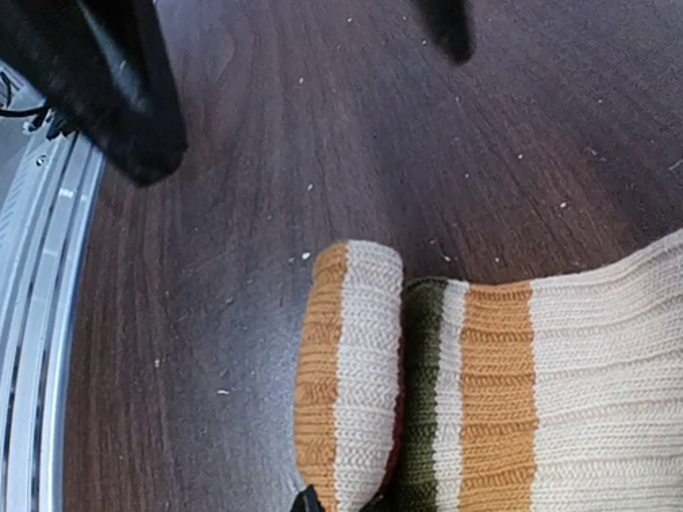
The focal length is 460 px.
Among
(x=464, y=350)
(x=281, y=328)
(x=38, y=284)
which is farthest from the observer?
(x=38, y=284)

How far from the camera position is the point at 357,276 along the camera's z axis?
96 mm

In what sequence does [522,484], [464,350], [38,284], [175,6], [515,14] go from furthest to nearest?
[175,6] → [38,284] → [515,14] → [464,350] → [522,484]

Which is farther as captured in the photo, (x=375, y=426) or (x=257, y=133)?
(x=257, y=133)

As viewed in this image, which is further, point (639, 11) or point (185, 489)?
point (639, 11)

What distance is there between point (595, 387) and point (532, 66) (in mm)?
115

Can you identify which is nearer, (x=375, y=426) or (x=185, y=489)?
(x=375, y=426)

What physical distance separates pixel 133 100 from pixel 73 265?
163 mm

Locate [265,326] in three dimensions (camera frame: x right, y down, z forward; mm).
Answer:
(-23, 21, 138)

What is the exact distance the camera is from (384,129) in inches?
6.31

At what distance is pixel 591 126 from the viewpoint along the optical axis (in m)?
0.125

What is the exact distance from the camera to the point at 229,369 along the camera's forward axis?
0.135m

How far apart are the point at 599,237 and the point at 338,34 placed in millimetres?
162

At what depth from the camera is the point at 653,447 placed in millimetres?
74

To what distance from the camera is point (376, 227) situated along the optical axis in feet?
0.456

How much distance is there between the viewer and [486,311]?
0.350 ft

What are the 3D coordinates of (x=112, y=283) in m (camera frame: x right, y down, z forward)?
(-0.099, 0.011, 0.183)

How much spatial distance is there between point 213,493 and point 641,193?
0.482 feet

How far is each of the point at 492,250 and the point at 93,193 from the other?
0.716 ft

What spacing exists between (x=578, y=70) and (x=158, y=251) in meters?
0.175

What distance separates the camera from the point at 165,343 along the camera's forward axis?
0.151 m

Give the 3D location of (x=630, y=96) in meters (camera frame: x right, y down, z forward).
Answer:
(0.095, -0.053, 0.124)

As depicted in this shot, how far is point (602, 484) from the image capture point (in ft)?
0.246
